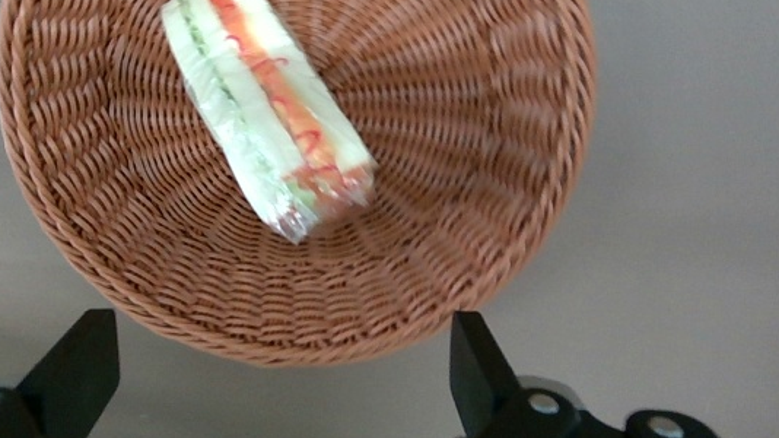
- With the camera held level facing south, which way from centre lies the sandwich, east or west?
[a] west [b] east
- [b]
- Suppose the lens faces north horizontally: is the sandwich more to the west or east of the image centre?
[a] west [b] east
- [a]
